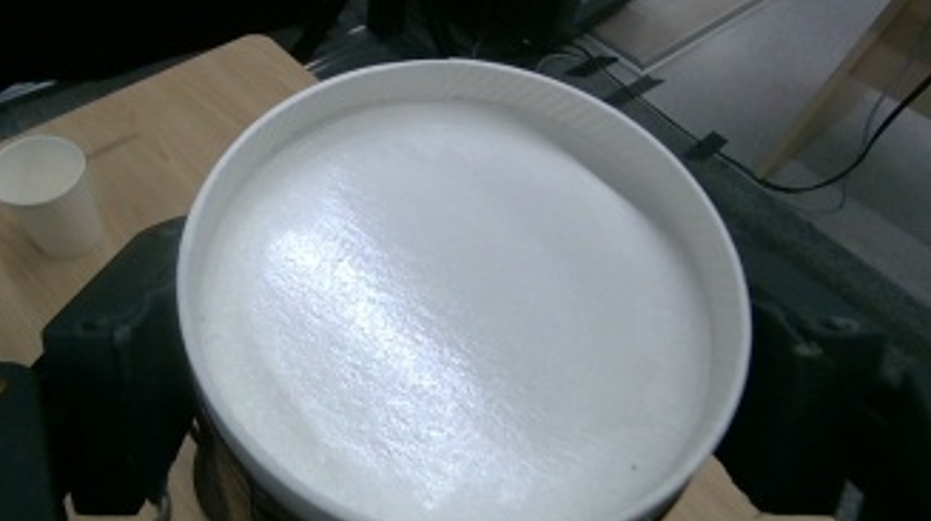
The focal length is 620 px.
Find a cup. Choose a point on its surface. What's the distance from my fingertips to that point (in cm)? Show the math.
Where the fingertips would meet: at (425, 254), depth ~ 11.2 cm
Cup: at (38, 180), depth ~ 51.3 cm
Forward = object depth - fingertip depth = 51.3 - 11.2 = 40.1 cm
Right of the fingertips ~ -29.1 cm
Down from the fingertips ~ -3.8 cm
Distance = sqrt(forward**2 + right**2 + down**2) = sqrt(40.1**2 + (-29.1)**2 + (-3.8)**2) = 49.7 cm
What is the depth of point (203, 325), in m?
0.08
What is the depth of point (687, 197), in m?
0.09
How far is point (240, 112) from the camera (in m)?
0.67
